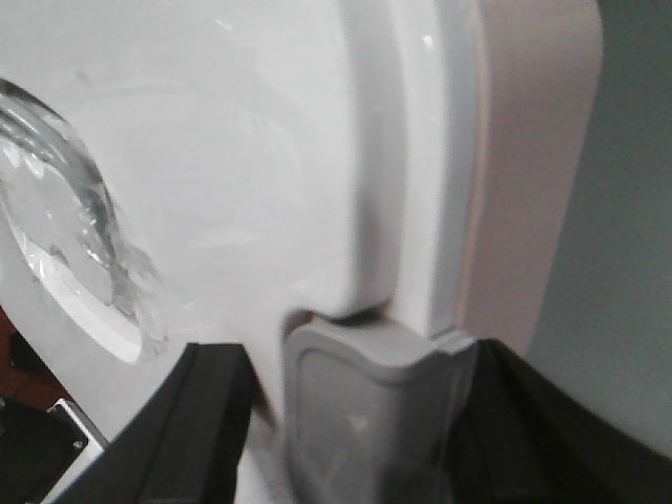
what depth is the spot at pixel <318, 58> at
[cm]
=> 7.3
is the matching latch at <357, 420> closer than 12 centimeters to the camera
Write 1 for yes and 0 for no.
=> 1
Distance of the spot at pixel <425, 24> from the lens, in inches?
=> 2.7
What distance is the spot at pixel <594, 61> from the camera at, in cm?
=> 8.0
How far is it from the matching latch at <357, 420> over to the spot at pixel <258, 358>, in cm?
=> 3.2
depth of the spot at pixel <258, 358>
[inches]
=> 4.5
